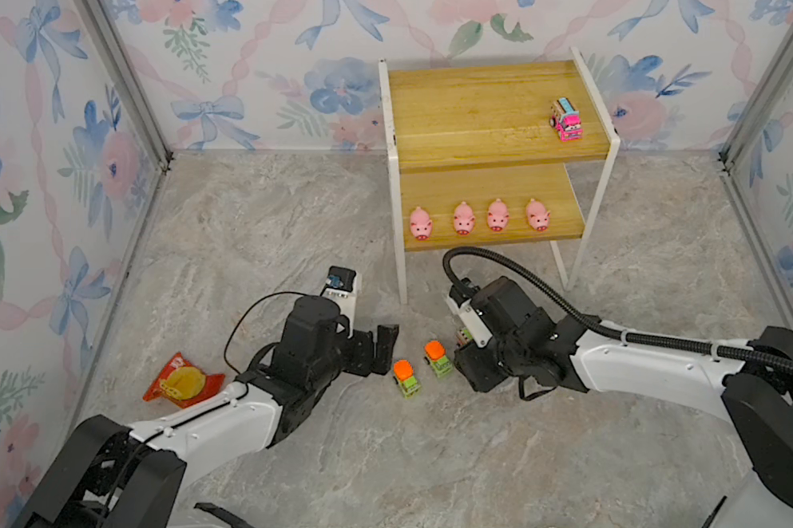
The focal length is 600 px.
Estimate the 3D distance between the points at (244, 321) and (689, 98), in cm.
92.0
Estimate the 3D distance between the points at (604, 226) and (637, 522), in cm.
50.8
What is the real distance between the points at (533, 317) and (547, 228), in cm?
21.2
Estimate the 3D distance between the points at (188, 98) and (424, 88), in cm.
55.1
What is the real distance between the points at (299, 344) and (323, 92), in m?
0.600
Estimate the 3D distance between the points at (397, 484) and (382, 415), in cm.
9.9
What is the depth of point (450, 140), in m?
0.786
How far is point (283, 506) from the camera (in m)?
0.813
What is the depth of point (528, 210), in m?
0.908
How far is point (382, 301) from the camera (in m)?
1.014
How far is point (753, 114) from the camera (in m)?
1.155
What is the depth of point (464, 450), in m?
0.860
